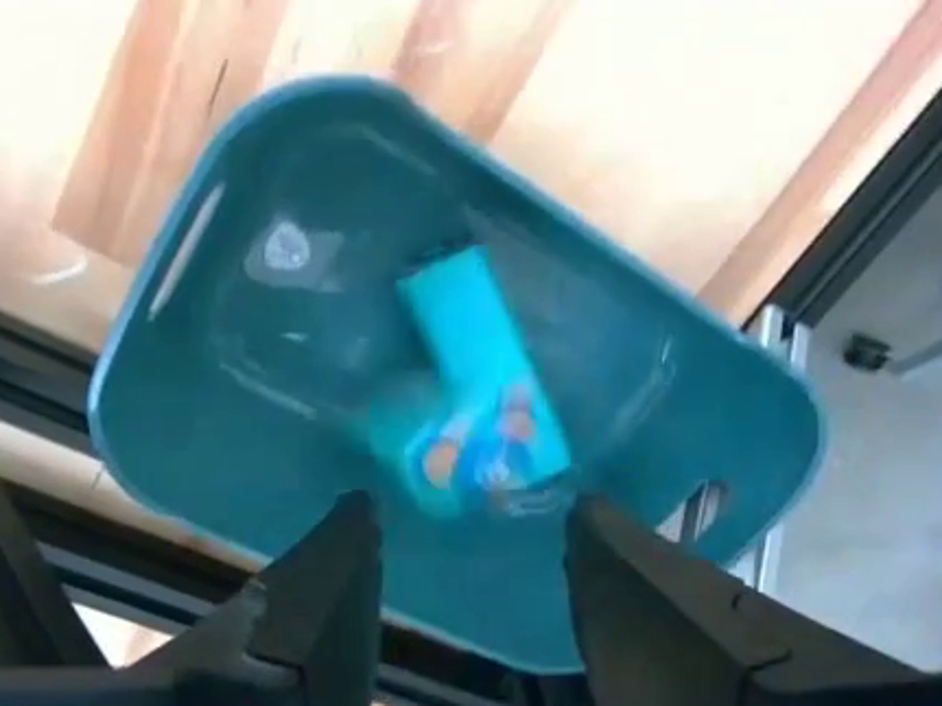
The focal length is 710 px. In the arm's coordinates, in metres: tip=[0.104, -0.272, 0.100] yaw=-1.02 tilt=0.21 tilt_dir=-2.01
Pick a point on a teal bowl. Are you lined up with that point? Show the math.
Teal bowl: at (252, 285)
Going straight down, the gripper lands at: (410, 304)
Gap right in the image ≈ -0.041 m
Gap up in the image ≈ 0.003 m
Image right, in the arm's axes = (cos(yaw), sin(yaw)) = (cos(-1.02), sin(-1.02)) = (0.523, -0.852)
Image up, in the arm's axes = (-sin(yaw), cos(yaw)) = (0.852, 0.523)
Move = gap right · image right + gap up · image up = -0.041 · (0.523, -0.852) + 0.003 · (0.852, 0.523) = (-0.019, 0.037) m
Target = tip + move = (0.104, -0.272) + (-0.019, 0.037) = (0.085, -0.235) m
Length of the move = √((-0.019)² + 0.037²) = 0.042 m
Lined up (within 0.02 m)? 0.042 ≥ 0.02, so no
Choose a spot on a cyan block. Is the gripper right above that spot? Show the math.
Cyan block: at (468, 359)
Going straight down, the gripper lands at: (410, 304)
Gap right in the image ≈ 0.014 m
Gap up in the image ≈ -0.013 m
Image right, in the arm's axes = (cos(yaw), sin(yaw)) = (cos(-1.02), sin(-1.02)) = (0.523, -0.852)
Image up, in the arm's axes = (-sin(yaw), cos(yaw)) = (0.852, 0.523)
Move = gap right · image right + gap up · image up = 0.014 · (0.523, -0.852) + (-0.013) · (0.852, 0.523) = (-0.004, -0.019) m
Target = tip + move = (0.104, -0.272) + (-0.004, -0.019) = (0.100, -0.291) m
Length of the move = √((-0.004)² + (-0.019)²) = 0.019 m
Lined up (within 0.02 m)? 0.019 < 0.02, so yes
